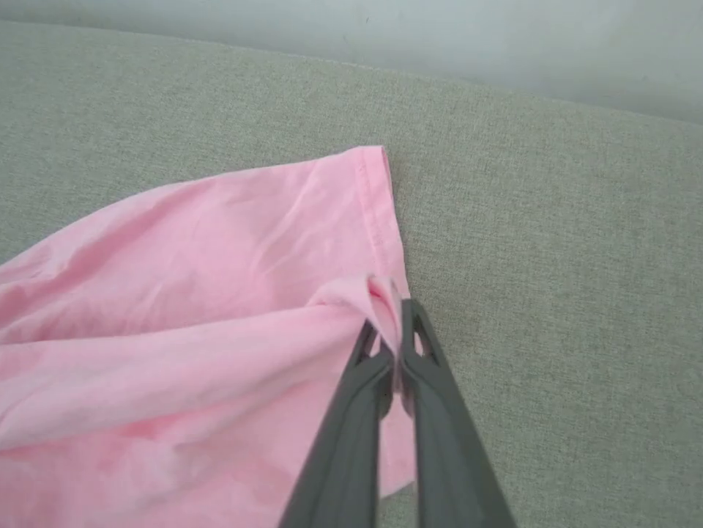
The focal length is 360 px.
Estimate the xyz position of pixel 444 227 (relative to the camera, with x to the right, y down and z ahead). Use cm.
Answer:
(5.5, -2.2, 20.9)

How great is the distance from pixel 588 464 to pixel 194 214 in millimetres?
256

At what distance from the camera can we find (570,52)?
0.316 metres

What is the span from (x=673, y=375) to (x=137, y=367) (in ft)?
0.869

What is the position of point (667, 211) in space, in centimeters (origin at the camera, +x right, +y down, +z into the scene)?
(18.4, -3.2, 18.8)

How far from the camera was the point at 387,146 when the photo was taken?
0.784 feet

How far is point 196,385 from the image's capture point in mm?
165

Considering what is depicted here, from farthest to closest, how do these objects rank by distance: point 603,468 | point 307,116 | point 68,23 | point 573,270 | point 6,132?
point 68,23 > point 6,132 > point 307,116 > point 573,270 > point 603,468

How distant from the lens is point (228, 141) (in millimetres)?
264

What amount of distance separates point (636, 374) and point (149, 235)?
0.285 metres

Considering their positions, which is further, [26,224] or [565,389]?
[26,224]

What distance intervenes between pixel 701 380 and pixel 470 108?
21.1 centimetres

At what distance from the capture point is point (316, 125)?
0.842ft

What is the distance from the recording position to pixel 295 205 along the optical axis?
22.7 cm

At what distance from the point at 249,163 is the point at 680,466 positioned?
11.78 inches

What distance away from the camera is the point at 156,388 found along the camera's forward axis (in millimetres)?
169

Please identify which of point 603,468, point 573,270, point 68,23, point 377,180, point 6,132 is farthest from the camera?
point 68,23

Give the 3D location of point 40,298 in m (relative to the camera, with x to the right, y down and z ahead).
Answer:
(-0.176, 0.020, 0.221)

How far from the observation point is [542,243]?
0.194m

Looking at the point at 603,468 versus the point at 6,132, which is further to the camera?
the point at 6,132

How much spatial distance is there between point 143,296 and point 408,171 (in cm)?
16.9

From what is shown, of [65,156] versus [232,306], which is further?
[65,156]

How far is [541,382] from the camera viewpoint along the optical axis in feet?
0.558
